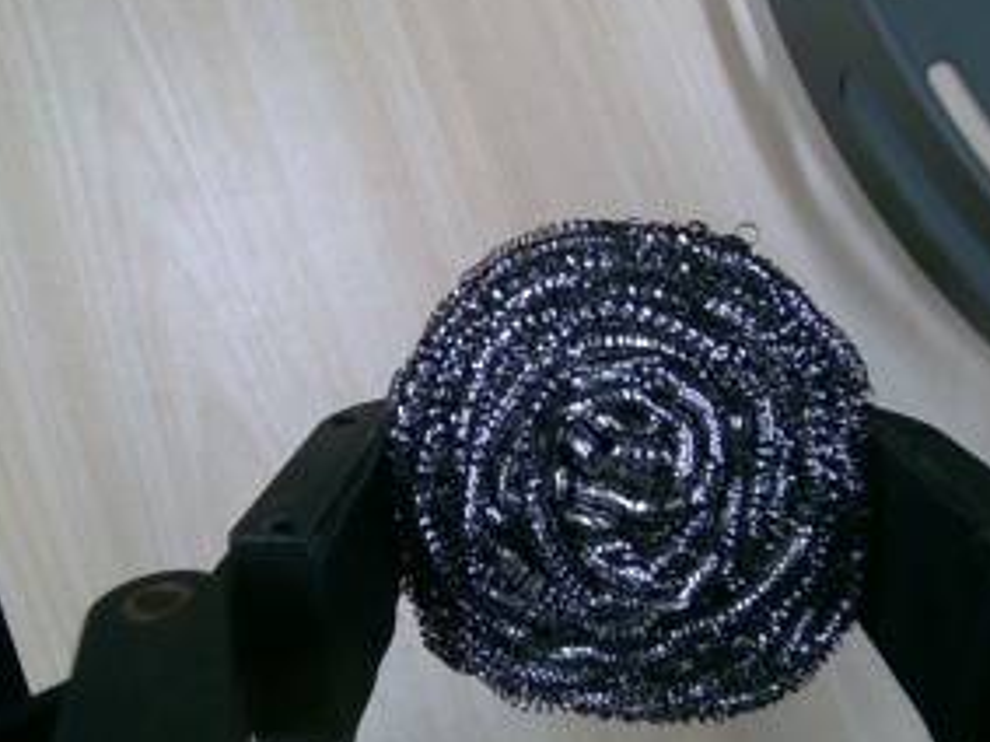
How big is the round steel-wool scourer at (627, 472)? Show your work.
Actual span ≈ 4.6 cm
Edge pixels: (619, 715), (636, 225)
Apparent span = √((636 − 619)² + (715 − 225)²) = 490 px
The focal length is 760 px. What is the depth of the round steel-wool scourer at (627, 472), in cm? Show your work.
Distance = focal length × actual span / apparent span = 760 × 4.6 / 490 = 7.1 cm
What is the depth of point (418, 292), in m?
0.189
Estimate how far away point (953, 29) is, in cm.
18.3
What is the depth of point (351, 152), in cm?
19.1
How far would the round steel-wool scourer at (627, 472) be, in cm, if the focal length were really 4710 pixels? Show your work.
Distance = focal length × actual span / apparent span = 4710 × 4.6 / 490 = 44.2 cm
